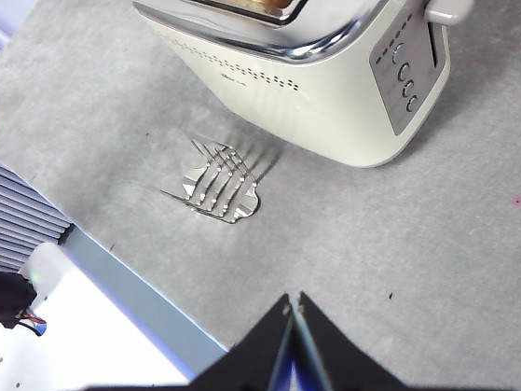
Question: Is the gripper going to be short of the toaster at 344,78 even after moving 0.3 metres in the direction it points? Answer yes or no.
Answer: No

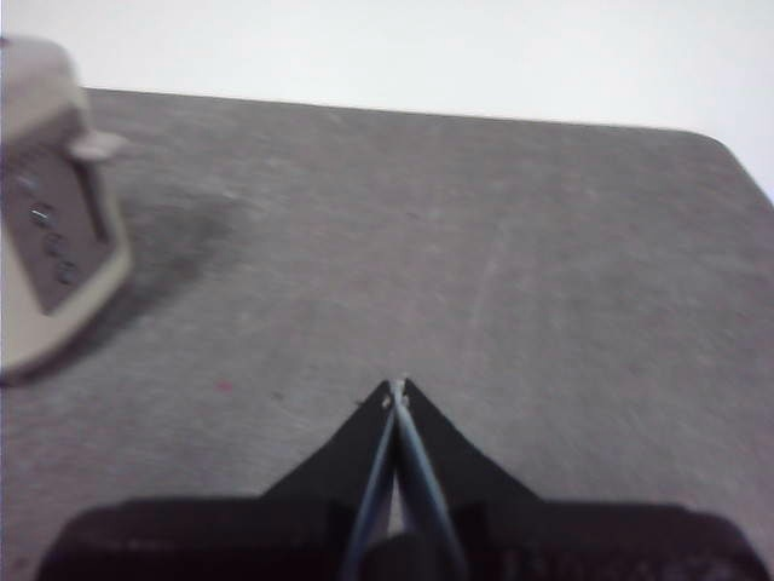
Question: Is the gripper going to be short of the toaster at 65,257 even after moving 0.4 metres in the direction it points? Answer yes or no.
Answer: No

